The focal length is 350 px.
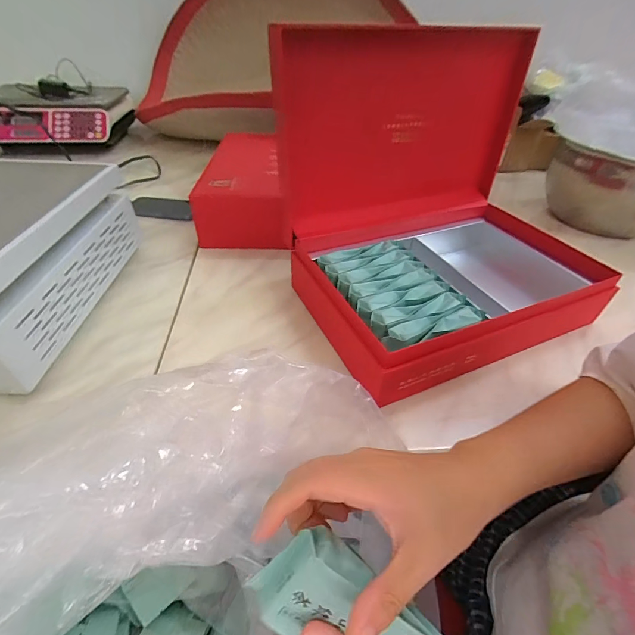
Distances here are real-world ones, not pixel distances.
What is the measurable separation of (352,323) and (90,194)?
14.27 inches

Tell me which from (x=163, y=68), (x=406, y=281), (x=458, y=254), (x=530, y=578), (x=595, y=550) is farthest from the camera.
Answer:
(x=163, y=68)

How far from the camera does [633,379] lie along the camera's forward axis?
28.2 centimetres

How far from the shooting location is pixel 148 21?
3.603ft

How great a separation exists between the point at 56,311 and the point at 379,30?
45.4cm

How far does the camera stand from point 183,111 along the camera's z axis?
85.3 cm

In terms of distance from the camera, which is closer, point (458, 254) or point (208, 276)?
point (208, 276)

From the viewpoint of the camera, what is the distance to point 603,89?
1.950 feet

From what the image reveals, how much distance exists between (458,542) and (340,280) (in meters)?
0.31

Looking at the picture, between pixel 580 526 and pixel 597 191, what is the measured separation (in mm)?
659

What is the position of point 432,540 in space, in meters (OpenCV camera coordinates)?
(0.062, 0.121, 0.184)

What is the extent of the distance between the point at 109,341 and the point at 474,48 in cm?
57.2

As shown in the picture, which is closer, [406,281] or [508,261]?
[406,281]

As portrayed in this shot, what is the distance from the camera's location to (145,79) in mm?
1299

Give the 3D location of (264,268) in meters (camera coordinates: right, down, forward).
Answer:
(-0.086, -0.079, 0.572)

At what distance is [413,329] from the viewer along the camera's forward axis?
38.0 cm

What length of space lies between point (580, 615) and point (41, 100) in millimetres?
1282

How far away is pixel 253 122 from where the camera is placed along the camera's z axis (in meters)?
0.84

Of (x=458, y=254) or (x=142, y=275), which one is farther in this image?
(x=458, y=254)

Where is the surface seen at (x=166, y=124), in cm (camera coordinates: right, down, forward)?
(-38.8, -49.4, 91.3)

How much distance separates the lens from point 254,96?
0.77m

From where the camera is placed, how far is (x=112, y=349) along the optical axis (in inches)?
16.88

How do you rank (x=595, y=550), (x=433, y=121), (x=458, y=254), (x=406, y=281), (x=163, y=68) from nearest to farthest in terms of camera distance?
1. (x=595, y=550)
2. (x=406, y=281)
3. (x=433, y=121)
4. (x=458, y=254)
5. (x=163, y=68)
